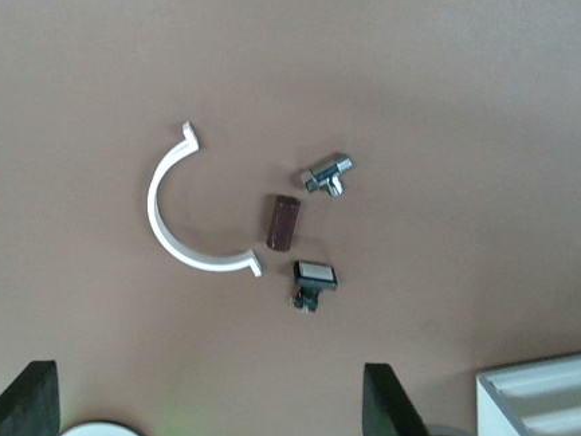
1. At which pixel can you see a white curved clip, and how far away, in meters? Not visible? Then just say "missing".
(154, 212), 0.59 metres
